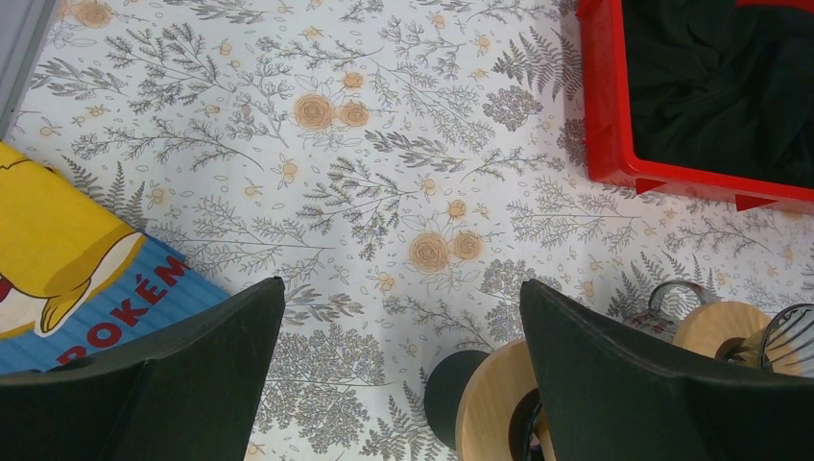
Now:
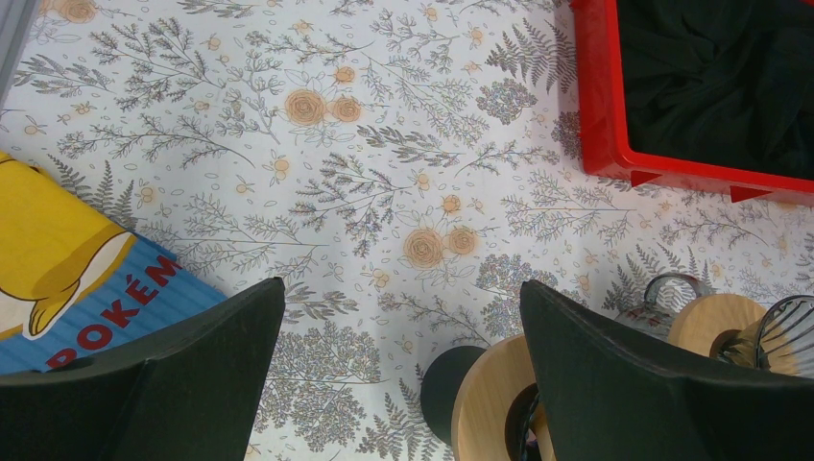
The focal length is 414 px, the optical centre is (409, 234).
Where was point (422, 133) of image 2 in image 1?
[429, 138]
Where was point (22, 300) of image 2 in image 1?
[35, 297]
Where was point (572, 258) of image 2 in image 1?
[576, 265]
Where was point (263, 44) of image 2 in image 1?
[273, 50]
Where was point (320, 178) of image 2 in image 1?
[327, 181]
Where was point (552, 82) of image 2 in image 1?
[558, 89]
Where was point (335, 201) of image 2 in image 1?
[342, 204]
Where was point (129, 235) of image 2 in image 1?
[139, 235]
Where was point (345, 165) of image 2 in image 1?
[352, 169]
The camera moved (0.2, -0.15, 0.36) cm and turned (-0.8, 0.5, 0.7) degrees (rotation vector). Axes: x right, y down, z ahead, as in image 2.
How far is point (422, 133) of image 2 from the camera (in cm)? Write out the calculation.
In image 1: (429, 138)
Lens distortion: small
Without the rotation = (429, 138) rotated by (0.8, -0.5, -0.7) degrees = (424, 132)
Shift in x = 424 - 422 = 2 px, too small to triangulate
Estimated depth ≈ 43.2 cm
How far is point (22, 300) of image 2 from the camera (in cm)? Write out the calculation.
In image 1: (35, 297)
Lens distortion: small
Without the rotation = (35, 297) rotated by (0.8, -0.5, -0.7) degrees = (30, 296)
Shift in x = 30 - 22 = 8 px, too small to triangulate
Estimated depth ≈ 29.4 cm
